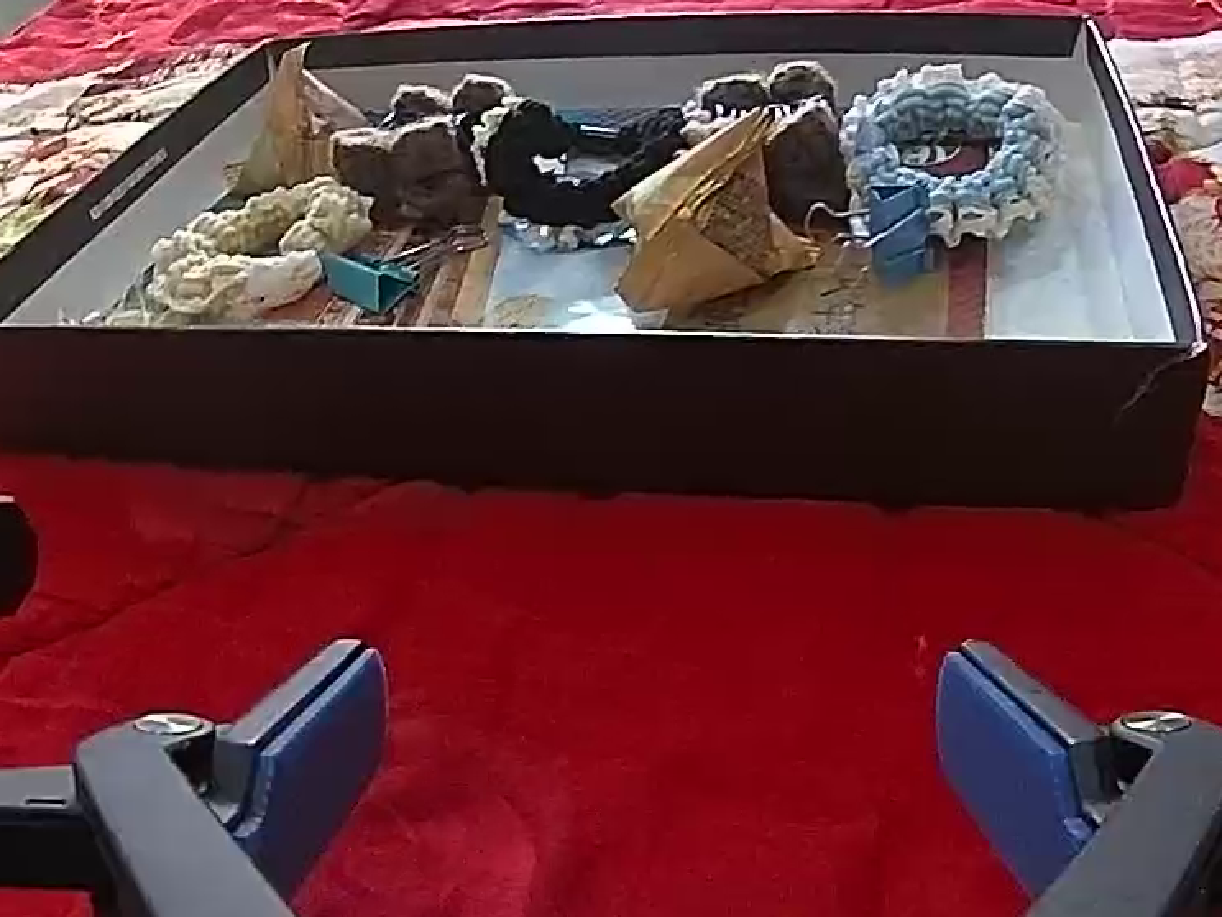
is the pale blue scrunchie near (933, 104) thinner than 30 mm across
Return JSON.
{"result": false}
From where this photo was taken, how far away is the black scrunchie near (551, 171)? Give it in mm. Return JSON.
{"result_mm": 364}
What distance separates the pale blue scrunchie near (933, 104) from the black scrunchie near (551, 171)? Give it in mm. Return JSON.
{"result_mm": 116}
